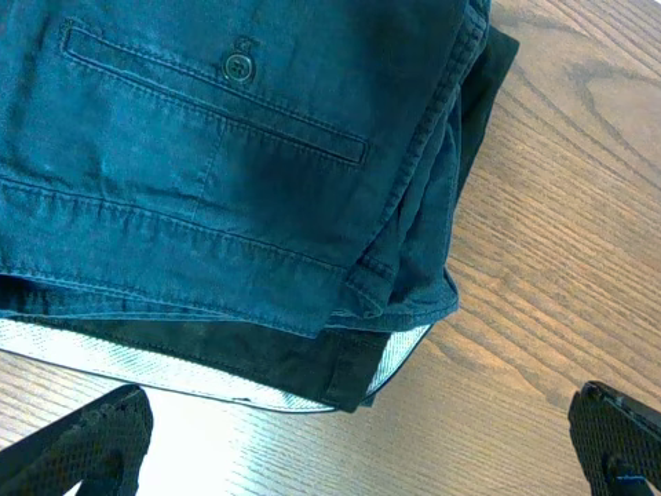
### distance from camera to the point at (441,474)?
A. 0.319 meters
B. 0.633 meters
A

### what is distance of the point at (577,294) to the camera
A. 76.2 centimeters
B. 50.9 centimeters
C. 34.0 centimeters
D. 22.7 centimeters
C

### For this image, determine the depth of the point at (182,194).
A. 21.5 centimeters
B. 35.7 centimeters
A

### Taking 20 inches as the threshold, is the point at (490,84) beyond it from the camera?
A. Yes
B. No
B

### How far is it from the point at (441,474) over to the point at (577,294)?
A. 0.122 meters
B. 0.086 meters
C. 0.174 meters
C

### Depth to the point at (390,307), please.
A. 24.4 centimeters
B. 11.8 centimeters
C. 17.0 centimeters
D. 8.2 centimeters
A

